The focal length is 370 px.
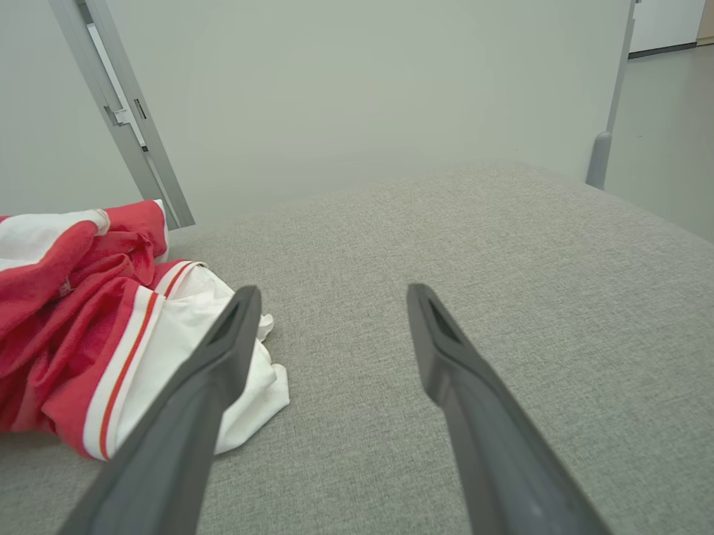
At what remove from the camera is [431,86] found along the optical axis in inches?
28.45

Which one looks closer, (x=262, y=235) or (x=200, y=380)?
(x=200, y=380)

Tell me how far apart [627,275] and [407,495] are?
21.9 centimetres

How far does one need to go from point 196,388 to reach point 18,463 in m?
0.230

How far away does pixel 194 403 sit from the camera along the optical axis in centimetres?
6.8

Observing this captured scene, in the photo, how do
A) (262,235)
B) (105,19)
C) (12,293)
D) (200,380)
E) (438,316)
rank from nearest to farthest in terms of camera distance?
(200,380) → (438,316) → (12,293) → (262,235) → (105,19)

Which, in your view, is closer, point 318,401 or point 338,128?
point 318,401

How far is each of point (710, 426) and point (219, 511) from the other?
238 mm

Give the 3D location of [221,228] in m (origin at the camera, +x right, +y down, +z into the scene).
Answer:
(-0.162, -0.047, 0.428)

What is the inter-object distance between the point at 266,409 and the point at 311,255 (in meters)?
0.163

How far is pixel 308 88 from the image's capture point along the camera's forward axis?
671 mm

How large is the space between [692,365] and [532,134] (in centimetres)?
72.9

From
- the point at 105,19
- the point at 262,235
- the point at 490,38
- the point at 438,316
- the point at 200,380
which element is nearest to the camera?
the point at 200,380

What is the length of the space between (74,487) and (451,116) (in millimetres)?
797

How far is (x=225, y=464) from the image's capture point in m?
0.190

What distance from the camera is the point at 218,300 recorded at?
8.84 inches

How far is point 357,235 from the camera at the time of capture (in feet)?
1.184

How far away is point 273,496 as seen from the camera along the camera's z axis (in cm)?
17.7

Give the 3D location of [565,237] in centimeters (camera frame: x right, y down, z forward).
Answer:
(17.2, -2.5, 32.1)

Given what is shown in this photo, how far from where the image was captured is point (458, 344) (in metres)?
0.088

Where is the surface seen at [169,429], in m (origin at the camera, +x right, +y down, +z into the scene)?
(-0.033, 0.029, 0.062)

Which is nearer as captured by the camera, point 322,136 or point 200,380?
point 200,380

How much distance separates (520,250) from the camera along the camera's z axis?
312mm
